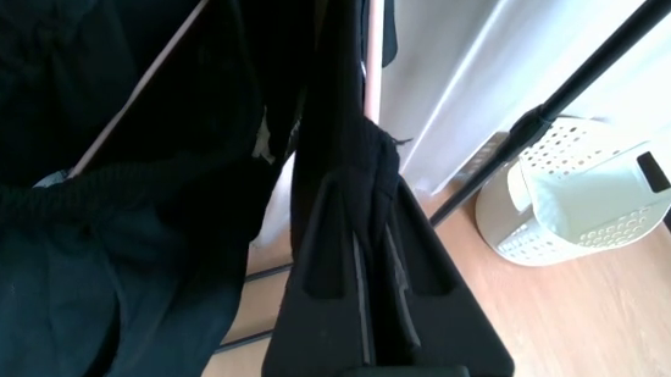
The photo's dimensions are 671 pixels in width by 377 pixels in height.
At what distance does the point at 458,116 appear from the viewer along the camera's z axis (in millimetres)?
953

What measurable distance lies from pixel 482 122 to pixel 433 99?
10.65 inches

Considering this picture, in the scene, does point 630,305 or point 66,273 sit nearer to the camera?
point 66,273

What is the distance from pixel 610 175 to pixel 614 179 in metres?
0.018

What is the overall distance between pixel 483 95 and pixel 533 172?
66.0 cm

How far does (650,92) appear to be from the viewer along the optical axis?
1.068 m

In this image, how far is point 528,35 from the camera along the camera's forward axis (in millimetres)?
701

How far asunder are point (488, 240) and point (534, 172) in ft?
1.044

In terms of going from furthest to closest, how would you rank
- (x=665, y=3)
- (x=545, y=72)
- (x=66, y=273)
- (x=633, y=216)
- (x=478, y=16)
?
(x=633, y=216) → (x=545, y=72) → (x=478, y=16) → (x=665, y=3) → (x=66, y=273)

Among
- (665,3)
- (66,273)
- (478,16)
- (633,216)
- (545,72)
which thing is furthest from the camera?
(633,216)

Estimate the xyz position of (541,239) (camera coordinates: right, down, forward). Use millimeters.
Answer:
(550, 138, 1058)

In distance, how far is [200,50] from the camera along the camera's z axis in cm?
24.7

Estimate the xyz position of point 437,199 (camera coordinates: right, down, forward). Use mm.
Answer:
(351, 39, 1372)

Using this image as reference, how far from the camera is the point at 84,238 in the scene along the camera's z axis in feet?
0.579

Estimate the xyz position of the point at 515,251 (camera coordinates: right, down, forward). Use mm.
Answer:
(548, 194, 1204)

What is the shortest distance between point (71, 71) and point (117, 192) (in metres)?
0.081

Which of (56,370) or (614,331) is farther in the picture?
(614,331)

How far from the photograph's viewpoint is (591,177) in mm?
1271

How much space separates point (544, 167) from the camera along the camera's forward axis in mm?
1355

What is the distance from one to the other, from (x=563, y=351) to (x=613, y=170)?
578 mm

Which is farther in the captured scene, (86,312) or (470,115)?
(470,115)

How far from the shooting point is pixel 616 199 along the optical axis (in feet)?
3.896

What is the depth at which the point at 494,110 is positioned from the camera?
0.909 metres
